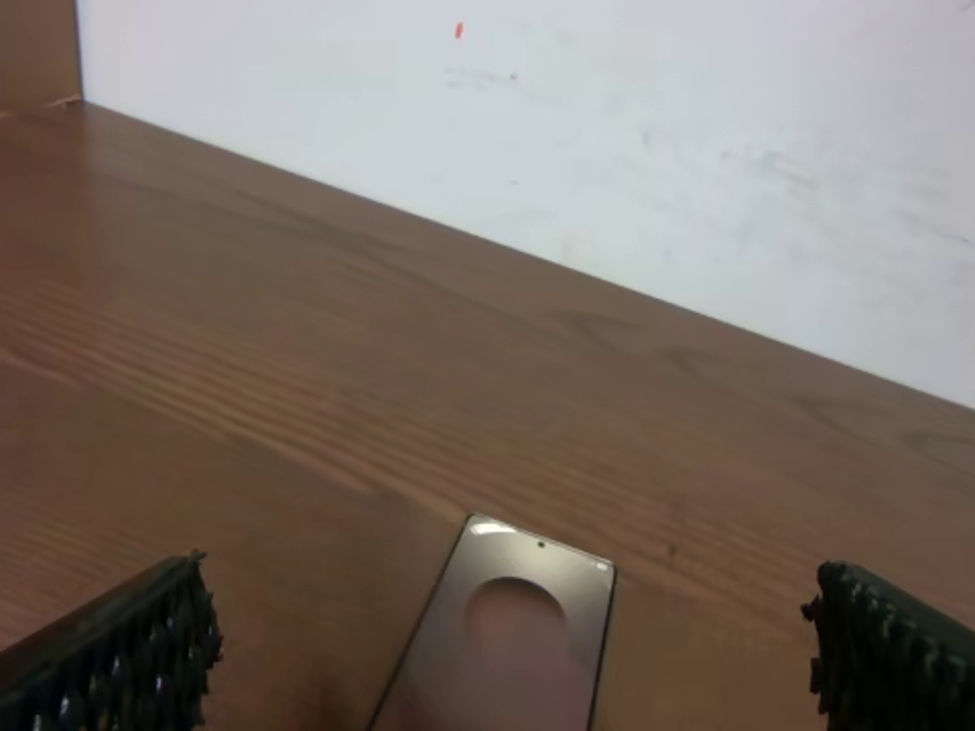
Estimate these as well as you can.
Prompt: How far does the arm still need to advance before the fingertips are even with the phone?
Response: About 11.2 centimeters, forward only.

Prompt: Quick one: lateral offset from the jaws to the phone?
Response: It's 1.2 centimeters to the left.

